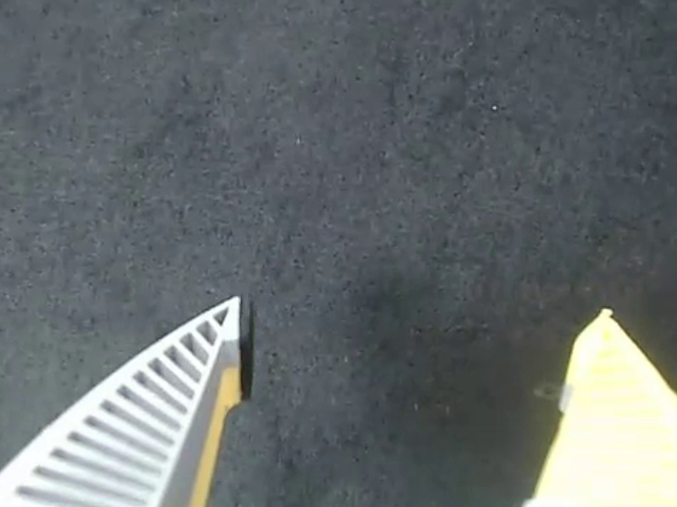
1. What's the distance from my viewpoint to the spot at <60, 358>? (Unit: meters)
Around 0.161 m
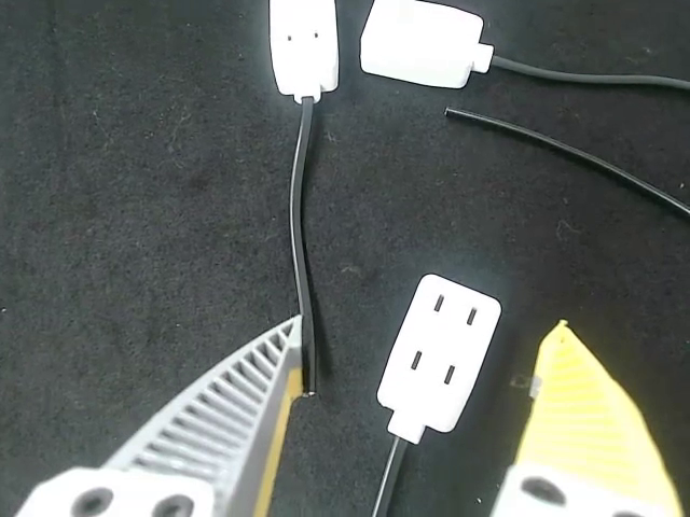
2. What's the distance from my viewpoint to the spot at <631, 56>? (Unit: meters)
Around 0.216 m
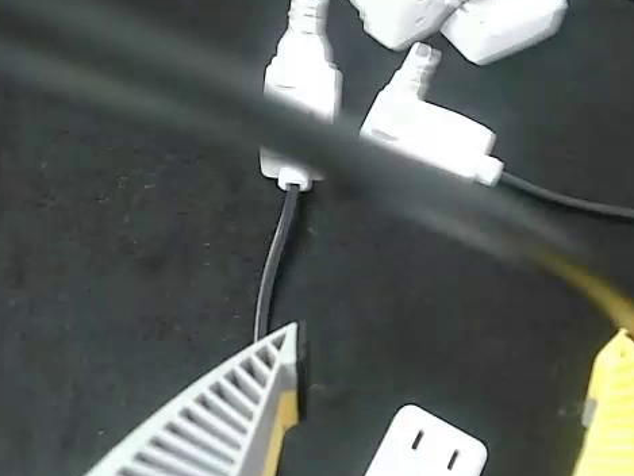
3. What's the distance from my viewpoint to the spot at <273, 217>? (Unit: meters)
Around 0.246 m
